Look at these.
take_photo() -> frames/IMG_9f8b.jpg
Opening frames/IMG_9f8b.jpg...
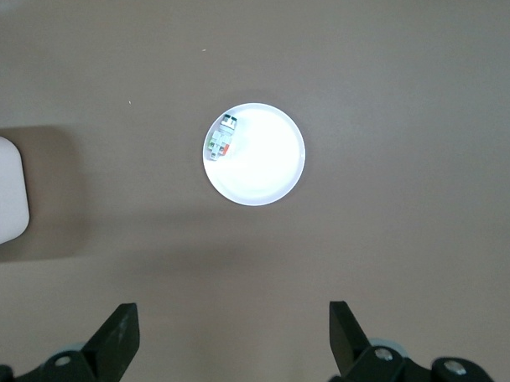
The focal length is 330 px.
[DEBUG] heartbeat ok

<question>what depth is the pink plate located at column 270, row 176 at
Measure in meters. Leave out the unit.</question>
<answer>0.600</answer>
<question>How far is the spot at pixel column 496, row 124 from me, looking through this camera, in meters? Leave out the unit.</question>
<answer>0.581</answer>
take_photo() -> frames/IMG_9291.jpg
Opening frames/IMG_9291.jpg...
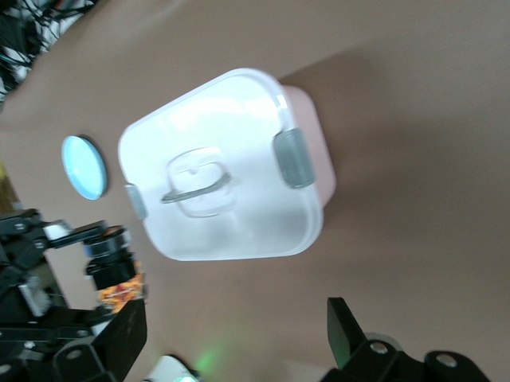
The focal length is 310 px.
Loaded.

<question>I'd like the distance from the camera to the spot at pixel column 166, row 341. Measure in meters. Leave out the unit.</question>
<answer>0.949</answer>
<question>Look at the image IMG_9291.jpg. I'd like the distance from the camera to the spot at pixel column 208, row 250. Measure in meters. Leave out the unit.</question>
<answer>0.473</answer>
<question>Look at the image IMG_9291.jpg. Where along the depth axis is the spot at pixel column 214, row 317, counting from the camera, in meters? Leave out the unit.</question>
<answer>0.774</answer>
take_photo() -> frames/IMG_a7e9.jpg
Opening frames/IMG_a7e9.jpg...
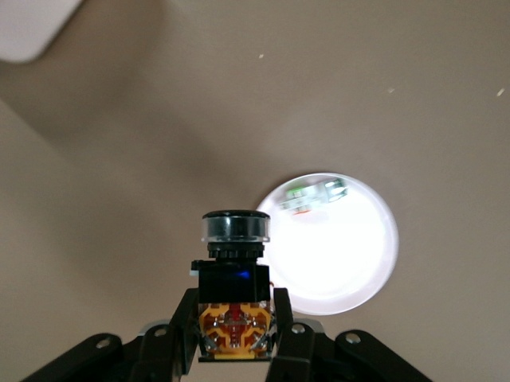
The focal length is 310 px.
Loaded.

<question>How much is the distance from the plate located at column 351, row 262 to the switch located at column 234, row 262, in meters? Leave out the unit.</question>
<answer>0.292</answer>
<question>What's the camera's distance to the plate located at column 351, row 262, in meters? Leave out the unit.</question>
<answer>0.401</answer>
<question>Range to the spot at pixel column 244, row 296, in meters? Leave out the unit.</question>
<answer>0.143</answer>
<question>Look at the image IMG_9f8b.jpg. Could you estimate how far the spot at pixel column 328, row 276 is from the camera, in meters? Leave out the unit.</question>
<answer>0.617</answer>
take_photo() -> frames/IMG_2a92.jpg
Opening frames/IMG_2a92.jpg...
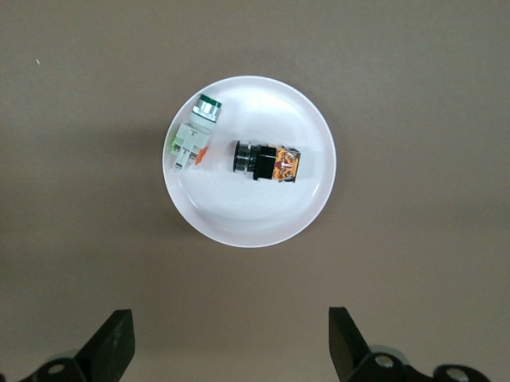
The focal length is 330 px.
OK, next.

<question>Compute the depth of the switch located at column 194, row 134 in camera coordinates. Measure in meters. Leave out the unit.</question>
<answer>0.328</answer>
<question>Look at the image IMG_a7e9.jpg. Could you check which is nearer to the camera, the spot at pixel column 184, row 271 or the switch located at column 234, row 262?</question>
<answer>switch located at column 234, row 262</answer>
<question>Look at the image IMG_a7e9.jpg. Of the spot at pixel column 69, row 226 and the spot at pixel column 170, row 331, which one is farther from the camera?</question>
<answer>spot at pixel column 69, row 226</answer>
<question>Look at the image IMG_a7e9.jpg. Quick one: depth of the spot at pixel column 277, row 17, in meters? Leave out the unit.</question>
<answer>0.381</answer>
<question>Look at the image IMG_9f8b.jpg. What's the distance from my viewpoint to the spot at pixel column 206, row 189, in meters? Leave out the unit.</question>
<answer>0.610</answer>
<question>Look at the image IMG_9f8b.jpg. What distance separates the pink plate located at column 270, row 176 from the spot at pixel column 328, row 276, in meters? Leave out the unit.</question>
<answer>0.221</answer>
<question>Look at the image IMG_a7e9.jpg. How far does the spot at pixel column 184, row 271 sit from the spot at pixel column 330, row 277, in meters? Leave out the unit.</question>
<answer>0.198</answer>
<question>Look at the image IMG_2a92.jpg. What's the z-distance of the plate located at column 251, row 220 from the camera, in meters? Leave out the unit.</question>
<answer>0.382</answer>
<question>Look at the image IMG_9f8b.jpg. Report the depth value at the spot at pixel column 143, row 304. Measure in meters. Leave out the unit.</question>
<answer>0.634</answer>
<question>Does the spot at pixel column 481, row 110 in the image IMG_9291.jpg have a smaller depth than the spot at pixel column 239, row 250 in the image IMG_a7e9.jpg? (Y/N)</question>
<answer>N</answer>
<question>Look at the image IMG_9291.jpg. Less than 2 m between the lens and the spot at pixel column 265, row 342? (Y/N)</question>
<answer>Y</answer>
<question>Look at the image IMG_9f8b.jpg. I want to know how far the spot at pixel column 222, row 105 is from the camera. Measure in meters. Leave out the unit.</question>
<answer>0.594</answer>
